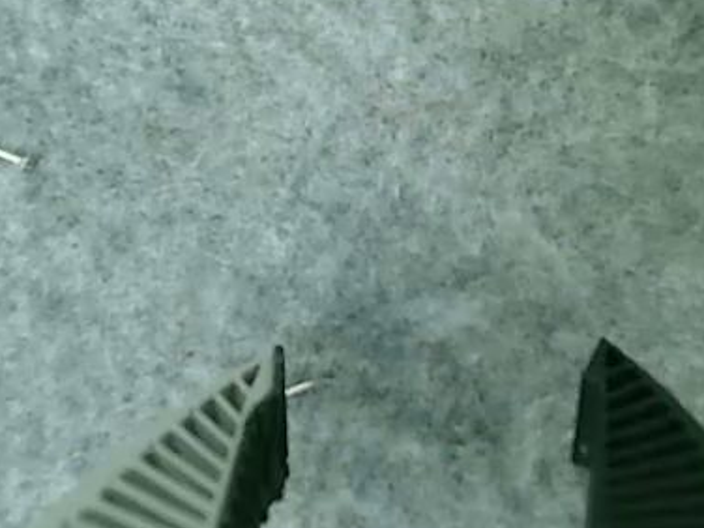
**What depth does the camera see pixel <233, 171> at in inches?**
4.9

**Range to pixel <163, 240> in inches?**
5.0

**How much distance lies between pixel <686, 68> and pixel <337, 191>, point to point in inches?**
2.2

